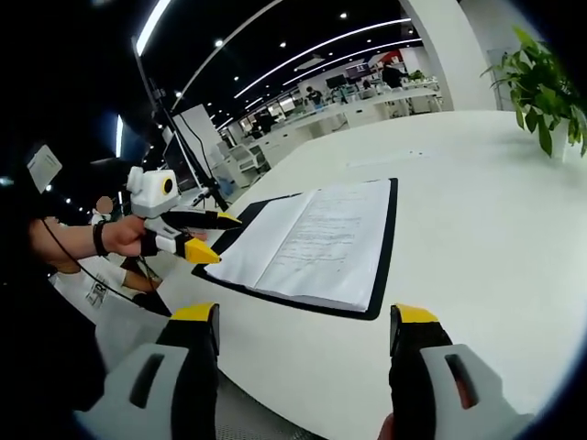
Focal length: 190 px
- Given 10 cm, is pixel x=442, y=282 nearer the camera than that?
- Nope.
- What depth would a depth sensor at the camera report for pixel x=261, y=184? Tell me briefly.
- The distance between the lens and pixel x=261, y=184 is 80.8 cm.
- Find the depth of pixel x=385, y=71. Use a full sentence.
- The distance between the camera and pixel x=385, y=71 comes out to 302.4 cm.
